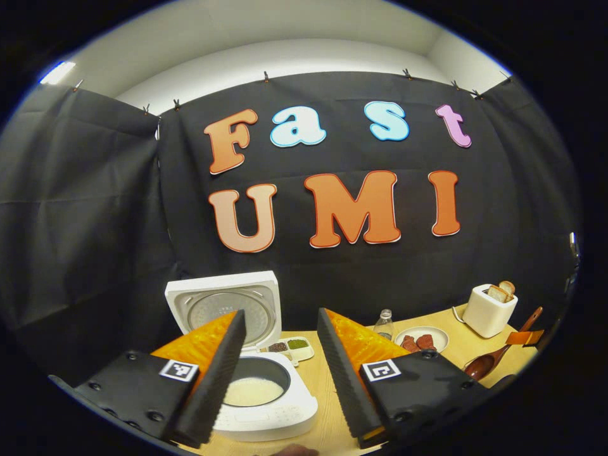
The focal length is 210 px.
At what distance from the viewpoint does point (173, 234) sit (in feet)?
2.97

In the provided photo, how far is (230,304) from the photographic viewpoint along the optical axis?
368mm

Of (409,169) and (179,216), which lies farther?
(179,216)

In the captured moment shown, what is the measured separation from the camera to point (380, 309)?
0.73 meters

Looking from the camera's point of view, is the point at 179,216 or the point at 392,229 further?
the point at 179,216

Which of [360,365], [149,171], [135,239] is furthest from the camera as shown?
[149,171]

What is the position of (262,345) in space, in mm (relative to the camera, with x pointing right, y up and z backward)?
(-92, -325, -408)

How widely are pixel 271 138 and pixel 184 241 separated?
0.71 metres

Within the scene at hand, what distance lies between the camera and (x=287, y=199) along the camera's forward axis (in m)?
0.78

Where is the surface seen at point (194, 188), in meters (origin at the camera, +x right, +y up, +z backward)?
(-0.525, 0.222, -0.857)

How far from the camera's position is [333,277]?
2.516ft

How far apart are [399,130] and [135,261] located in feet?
4.26

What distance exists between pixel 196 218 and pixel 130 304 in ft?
1.86

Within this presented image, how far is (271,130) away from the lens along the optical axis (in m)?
0.78

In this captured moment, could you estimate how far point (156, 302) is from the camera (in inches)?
27.83

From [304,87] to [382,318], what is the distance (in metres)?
1.09

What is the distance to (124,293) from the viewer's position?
1.745ft

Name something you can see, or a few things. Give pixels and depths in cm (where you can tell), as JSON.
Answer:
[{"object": "lid", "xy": [223, 304], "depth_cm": 36.3}, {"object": "cooker", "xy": [258, 408]}]
